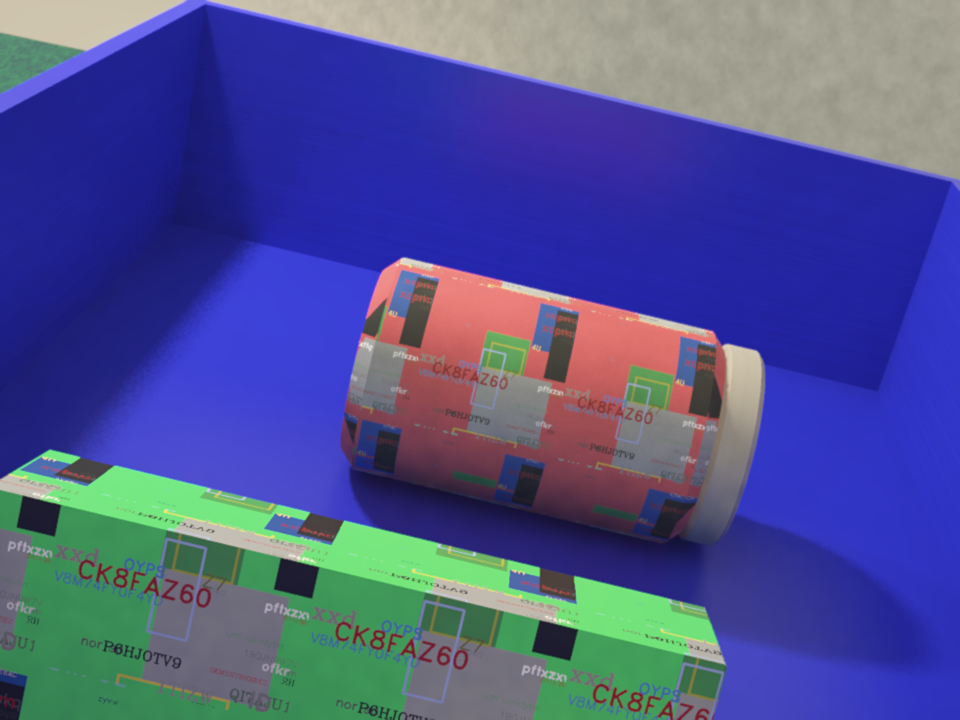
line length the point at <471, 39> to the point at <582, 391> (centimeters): 474.6
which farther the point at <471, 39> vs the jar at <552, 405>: point at <471, 39>
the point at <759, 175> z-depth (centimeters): 74.1
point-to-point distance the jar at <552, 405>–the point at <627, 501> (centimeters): 4.6
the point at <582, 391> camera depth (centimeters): 52.3
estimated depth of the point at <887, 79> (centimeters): 402.8
